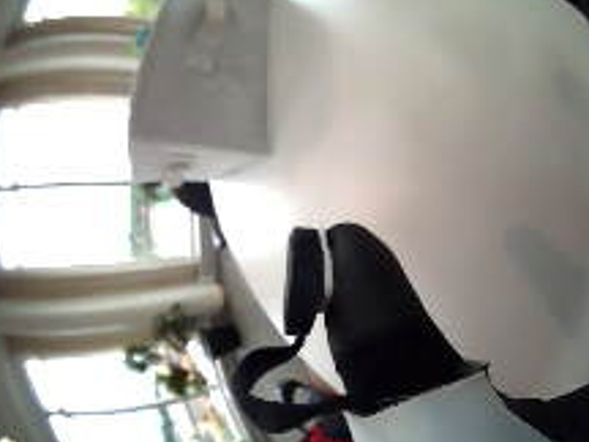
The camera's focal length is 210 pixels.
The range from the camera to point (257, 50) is twenty-four centimetres.
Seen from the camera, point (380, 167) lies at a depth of sixteen centimetres.
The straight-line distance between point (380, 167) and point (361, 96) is seven centimetres.
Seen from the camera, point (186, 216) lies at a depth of two hundred fifty-nine centimetres.
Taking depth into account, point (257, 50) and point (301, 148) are seventeen centimetres apart.
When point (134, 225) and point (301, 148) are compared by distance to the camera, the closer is point (301, 148).
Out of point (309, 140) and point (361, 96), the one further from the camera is point (309, 140).
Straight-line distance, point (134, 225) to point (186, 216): sixty-nine centimetres.
